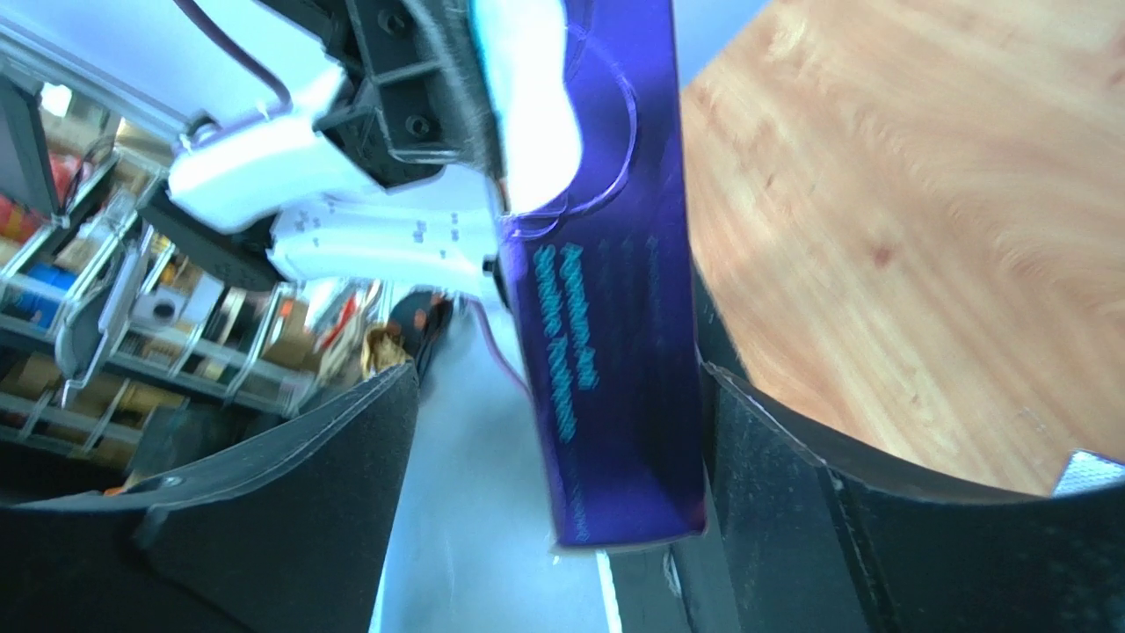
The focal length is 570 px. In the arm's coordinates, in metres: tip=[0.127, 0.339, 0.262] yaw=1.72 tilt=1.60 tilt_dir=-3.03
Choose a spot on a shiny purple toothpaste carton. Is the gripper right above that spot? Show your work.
Shiny purple toothpaste carton: at (595, 253)
Where the gripper would land: (920, 580)
Error right in the image ≈ 0.037 m, after correcting for the viewing angle (in raw pixels, the point is left of the landing spot)
Error up in the image ≈ 0.000 m
Image right, in the arm's axes = (cos(yaw), sin(yaw)) = (cos(1.72), sin(1.72)) = (-0.149, 0.989)
Image up, in the arm's axes = (-sin(yaw), cos(yaw)) = (-0.989, -0.149)
Move = error right × image right + error up × image up = 0.037 × (-0.149, 0.989) + 0.000 × (-0.989, -0.149) = (-0.006, 0.037) m
Target = tip + move = (0.127, 0.339) + (-0.006, 0.037) = (0.121, 0.376) m
Distance to move = √((-0.006)² + 0.037²) = 0.037 m
Lined up (within 0.02 m)? 0.037 ≥ 0.02, so no
